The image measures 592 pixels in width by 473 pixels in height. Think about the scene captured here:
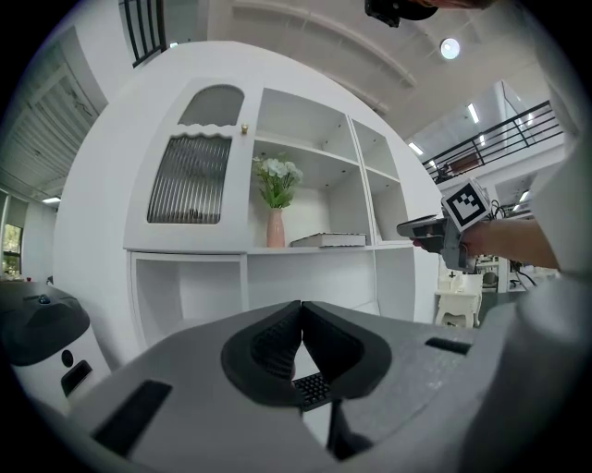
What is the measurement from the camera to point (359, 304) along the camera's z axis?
66.6cm

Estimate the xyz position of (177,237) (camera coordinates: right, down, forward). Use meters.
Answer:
(-0.250, 0.007, 0.236)

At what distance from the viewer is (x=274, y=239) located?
0.418m

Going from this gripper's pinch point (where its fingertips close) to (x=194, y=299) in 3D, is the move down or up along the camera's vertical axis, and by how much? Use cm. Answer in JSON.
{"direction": "down", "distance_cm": 18.9}

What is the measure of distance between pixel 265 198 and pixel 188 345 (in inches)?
16.54

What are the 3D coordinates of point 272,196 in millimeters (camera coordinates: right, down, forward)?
(-80, -119, 418)

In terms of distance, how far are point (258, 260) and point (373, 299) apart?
66.7 centimetres

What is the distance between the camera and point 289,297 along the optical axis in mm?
551

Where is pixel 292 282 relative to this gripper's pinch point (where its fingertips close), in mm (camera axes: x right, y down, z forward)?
(-31, 146, 457)

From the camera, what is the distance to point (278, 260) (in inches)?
22.12

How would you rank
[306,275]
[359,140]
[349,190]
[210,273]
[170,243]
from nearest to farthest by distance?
1. [170,243]
2. [210,273]
3. [349,190]
4. [306,275]
5. [359,140]

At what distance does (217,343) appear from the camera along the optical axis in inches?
1.99

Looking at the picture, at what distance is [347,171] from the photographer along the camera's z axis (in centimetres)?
51.1

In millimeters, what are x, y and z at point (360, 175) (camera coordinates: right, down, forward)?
(231, -220, 474)

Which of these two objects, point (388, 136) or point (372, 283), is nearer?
point (372, 283)

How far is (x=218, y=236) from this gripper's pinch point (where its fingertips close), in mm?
239

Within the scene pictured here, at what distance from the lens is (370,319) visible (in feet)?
0.233

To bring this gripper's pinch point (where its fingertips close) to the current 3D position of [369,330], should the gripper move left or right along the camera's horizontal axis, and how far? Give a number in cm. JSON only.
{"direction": "right", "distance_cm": 2.9}

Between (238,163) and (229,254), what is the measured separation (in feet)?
0.716

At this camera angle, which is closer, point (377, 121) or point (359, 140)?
point (359, 140)

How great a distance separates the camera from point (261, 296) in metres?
0.514

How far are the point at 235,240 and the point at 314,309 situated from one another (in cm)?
23.8

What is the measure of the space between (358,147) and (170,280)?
2.804 feet

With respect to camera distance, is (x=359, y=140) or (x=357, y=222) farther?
(x=359, y=140)

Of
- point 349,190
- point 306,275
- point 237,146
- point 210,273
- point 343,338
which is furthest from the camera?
point 306,275

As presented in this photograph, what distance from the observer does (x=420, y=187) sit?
1.137 m

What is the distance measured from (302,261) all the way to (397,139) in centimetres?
174.3
